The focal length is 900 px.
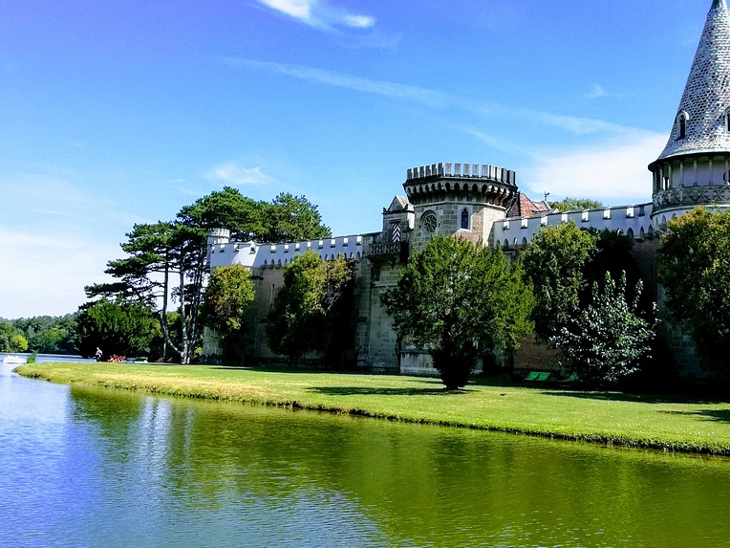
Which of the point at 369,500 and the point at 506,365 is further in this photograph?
the point at 506,365

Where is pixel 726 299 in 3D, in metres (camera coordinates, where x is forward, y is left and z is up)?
(30.67, -12.60, -0.93)

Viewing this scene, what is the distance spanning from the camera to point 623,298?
36886mm

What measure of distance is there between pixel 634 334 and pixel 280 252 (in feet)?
106

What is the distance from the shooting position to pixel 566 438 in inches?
862

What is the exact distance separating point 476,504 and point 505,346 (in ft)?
71.4

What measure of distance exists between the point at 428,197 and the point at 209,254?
2471 cm

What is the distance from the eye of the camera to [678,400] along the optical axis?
106ft

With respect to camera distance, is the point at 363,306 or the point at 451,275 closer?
the point at 451,275

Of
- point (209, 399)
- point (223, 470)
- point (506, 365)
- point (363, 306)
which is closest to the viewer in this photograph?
point (223, 470)

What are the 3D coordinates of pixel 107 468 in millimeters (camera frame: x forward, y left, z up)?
(17005, 4566, -3439)

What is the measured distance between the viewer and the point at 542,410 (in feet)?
88.9

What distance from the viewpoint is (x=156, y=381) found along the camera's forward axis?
3941cm

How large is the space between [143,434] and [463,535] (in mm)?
12222

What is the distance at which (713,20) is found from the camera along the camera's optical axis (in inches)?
1562

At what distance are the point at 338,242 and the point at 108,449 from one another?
39.6 meters

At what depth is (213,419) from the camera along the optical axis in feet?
85.1

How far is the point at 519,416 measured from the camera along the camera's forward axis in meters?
25.4

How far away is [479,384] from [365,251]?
56.4 ft

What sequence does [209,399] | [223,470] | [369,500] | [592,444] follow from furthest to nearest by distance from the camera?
[209,399]
[592,444]
[223,470]
[369,500]

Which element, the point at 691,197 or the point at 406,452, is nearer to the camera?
the point at 406,452

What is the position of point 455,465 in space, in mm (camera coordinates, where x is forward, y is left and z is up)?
(17530, -1747, -3641)

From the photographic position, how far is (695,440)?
19.9 meters
